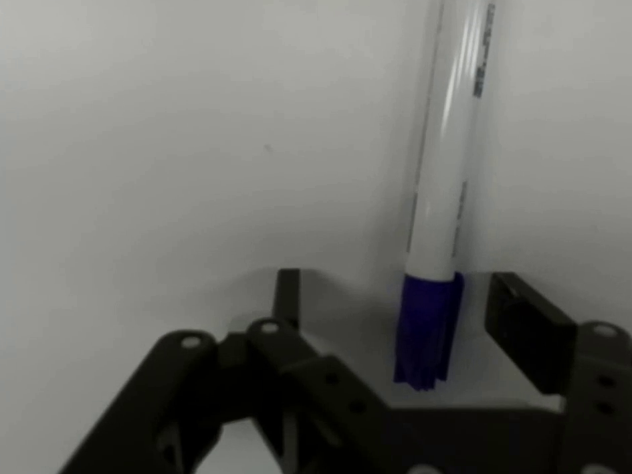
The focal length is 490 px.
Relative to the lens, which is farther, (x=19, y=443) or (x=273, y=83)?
(x=19, y=443)

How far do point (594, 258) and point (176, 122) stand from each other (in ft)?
0.48

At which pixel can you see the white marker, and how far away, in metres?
[439,196], 0.157 metres

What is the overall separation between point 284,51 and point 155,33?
0.04 meters

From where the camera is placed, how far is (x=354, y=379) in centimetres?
9.5

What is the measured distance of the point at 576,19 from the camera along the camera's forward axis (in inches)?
5.96

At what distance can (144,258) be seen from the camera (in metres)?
0.17

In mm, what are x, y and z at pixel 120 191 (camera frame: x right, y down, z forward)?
(-68, -16, 168)

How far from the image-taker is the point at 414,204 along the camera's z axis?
0.530ft

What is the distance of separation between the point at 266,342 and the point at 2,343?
0.407 ft

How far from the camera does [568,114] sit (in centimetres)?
15.7

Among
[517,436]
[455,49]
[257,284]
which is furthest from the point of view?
[257,284]

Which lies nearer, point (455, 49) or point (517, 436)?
point (517, 436)

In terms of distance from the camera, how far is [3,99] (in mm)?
164

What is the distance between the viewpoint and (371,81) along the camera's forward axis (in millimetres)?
158

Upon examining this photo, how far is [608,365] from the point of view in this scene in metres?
0.10

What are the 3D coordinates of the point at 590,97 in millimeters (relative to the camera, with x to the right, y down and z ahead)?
(86, -44, 155)

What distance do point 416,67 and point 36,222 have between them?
14.0cm
